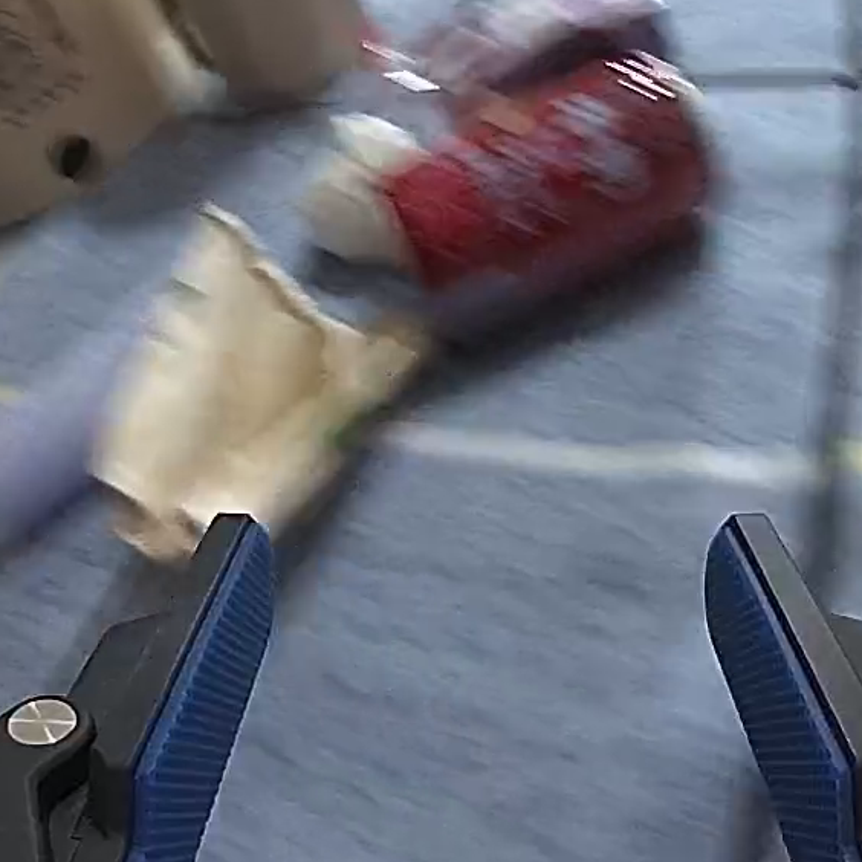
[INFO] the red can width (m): 0.052
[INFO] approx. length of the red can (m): 0.078
